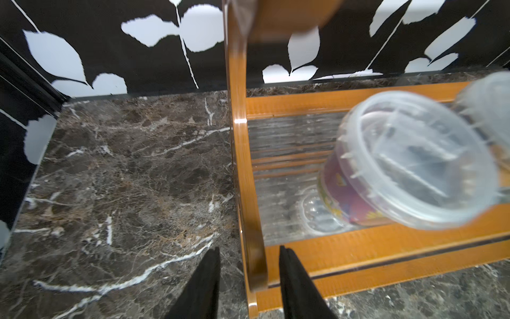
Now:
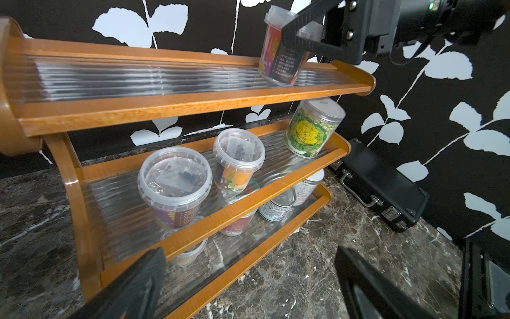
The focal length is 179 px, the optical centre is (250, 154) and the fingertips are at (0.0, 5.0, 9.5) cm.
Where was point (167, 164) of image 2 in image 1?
[385, 123]
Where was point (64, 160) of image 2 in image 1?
[239, 85]
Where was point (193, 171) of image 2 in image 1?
[435, 149]
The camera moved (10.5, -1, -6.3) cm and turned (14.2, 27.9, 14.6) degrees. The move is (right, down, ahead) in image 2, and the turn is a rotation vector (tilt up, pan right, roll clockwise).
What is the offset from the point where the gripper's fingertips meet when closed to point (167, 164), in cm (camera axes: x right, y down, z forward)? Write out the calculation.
Same point in image 1: (385, 123)
Lens distortion: small
With the camera's turn undone = (385, 123) rotated by (-14.2, -27.9, -14.6) degrees = (274, 153)
Parallax in x = 274 − 167 = 107 px
Pixels from centre = 274 − 250 = 24 px
Depth = (focal length × move right − pixels from centre × move ahead) / parallax = (179 × 10.5 − 24 × (-6.3)) / 107 = (1879.5 − (-151.2)) / 107 = 2030.7 / 107 = 19.0 cm
Right of the camera = (x − centre x) × depth / focal length = (167 − 250) × 19.0 / 179 = -8.8 cm
Down from the camera = (y − centre y) × depth / focal length = (164 − 154) × 19.0 / 179 = 1.1 cm
From the fingertips = (right, down, depth) − fingertips = (-8.8, 1.1, 19.0) − (0.0, 5.0, 9.5) = (-8.8, -3.9, 9.5) cm
Between the fingers? no
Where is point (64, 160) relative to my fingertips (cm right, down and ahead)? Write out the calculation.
Same point in image 1: (239, 85)
Lens distortion: small
With the camera's turn undone = (239, 85) rotated by (-14.2, -27.9, -14.6) degrees = (131, 142)
Parallax in x = 131 − 64 = 67 px
Pixels from centre = 131 − 250 = -119 px
Depth = (focal length × move right − pixels from centre × move ahead) / parallax = (179 × 10.5 − (-119) × (-6.3)) / 67 = (1879.5 − 749.7) / 67 = 1129.8 / 67 = 16.9 cm
Right of the camera = (x − centre x) × depth / focal length = (64 − 250) × 16.9 / 179 = -17.6 cm
Down from the camera = (y − centre y) × depth / focal length = (160 − 154) × 16.9 / 179 = 0.6 cm
From the fingertips = (right, down, depth) − fingertips = (-17.6, 0.6, 16.9) − (0.0, 5.0, 9.5) = (-17.6, -4.4, 7.4) cm
Between the fingers? no
